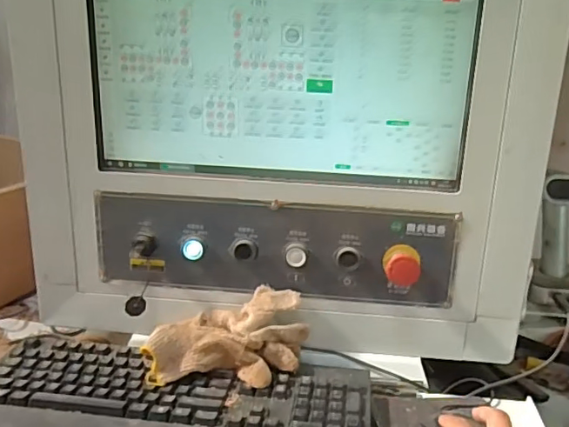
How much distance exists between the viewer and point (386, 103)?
600mm

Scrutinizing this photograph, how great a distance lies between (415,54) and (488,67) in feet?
0.27

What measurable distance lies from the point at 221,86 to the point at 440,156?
0.27 metres

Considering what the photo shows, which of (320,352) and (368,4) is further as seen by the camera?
(320,352)

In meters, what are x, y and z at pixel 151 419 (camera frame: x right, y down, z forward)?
(-0.138, 0.216, 0.564)

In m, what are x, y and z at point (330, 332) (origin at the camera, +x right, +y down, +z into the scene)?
(0.060, 0.153, 0.676)

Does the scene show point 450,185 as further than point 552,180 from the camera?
No

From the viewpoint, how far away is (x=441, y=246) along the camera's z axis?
2.076 ft

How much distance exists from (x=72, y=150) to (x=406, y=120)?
40.4cm

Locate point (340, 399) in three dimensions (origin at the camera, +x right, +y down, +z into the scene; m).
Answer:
(0.063, 0.207, 0.588)

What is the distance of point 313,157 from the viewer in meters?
0.63

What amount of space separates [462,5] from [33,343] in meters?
0.66

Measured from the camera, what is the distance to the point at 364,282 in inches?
25.99

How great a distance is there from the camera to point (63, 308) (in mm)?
716

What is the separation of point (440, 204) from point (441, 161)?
52 millimetres

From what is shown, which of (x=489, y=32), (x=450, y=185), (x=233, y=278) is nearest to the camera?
(x=489, y=32)

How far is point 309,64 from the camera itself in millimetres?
596

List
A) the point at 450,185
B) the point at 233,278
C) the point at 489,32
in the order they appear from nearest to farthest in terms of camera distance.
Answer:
the point at 489,32 < the point at 450,185 < the point at 233,278

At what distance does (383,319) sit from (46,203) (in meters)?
0.45

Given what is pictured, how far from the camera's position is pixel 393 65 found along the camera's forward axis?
58.4 cm

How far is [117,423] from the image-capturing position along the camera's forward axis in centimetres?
56.1

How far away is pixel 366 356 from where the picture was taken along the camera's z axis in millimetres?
670

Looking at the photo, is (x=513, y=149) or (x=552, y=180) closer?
(x=513, y=149)
